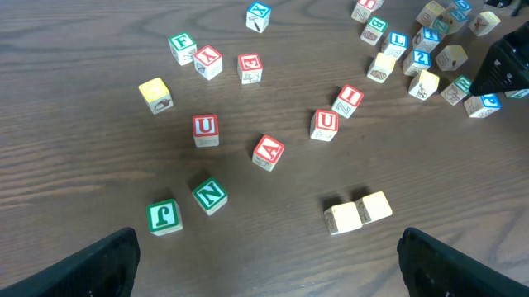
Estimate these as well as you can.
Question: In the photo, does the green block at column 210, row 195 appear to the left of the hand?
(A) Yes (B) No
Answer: A

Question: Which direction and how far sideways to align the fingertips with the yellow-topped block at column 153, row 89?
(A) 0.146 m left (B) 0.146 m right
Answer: A

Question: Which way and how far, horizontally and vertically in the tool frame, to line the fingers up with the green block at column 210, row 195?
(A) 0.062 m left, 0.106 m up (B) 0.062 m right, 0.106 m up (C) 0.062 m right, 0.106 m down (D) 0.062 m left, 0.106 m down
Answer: D

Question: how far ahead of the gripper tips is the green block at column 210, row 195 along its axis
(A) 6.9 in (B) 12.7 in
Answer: A

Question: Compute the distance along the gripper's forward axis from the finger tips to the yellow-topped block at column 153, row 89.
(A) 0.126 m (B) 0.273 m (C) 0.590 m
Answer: B

